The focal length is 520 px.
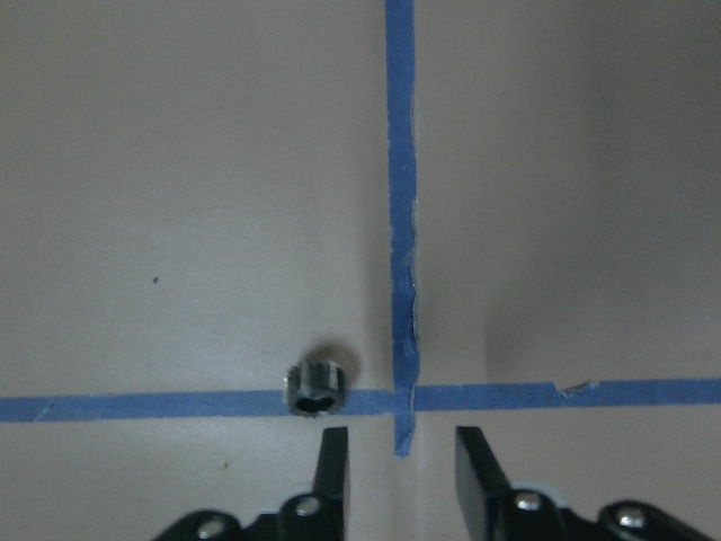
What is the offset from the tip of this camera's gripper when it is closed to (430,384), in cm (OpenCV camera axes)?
(1.4, -1.5, 3.6)

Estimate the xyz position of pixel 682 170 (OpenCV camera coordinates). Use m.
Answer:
(0.113, -0.035, 0.185)

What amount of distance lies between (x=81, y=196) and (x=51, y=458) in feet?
0.34

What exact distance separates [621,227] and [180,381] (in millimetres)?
172

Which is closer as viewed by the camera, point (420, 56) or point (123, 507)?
point (420, 56)

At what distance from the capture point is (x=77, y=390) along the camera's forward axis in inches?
7.89

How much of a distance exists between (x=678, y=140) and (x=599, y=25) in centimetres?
4.9

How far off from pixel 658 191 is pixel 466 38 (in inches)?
3.41

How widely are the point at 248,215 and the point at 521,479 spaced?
0.14 meters

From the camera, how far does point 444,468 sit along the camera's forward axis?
19.9cm

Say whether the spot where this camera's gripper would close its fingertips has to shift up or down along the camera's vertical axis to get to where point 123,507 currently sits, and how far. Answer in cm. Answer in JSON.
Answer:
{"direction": "down", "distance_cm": 3.5}

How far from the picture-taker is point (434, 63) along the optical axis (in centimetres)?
18.4

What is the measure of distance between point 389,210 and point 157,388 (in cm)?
11.1

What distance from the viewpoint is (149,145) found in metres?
0.19

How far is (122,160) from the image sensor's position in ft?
0.62

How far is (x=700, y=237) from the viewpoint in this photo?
18.7 cm

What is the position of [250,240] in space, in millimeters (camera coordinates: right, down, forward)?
(-41, -11, 192)

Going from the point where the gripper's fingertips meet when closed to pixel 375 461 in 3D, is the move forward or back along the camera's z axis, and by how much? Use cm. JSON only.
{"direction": "forward", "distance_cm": 4.0}

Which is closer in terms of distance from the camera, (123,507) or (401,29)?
(401,29)

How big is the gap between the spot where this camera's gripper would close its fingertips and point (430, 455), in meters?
0.04

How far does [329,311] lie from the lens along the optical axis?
194 mm

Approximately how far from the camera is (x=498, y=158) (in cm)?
18.6

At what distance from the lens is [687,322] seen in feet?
0.62

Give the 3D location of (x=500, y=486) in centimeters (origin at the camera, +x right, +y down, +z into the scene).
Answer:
(3.2, 5.0, 12.1)
